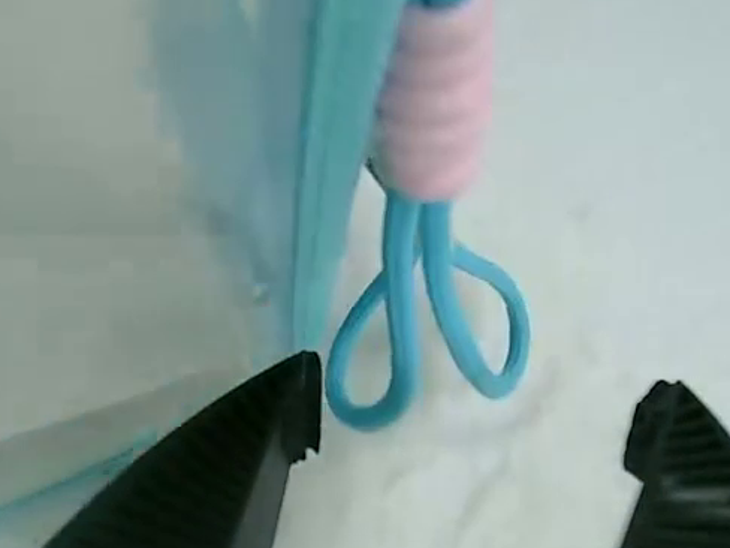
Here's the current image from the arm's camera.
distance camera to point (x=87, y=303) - 8.3 in.
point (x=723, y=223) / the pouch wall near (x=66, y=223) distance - 8.6 in.
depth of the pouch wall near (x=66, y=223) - 8.7 in.
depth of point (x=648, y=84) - 9.9 in.
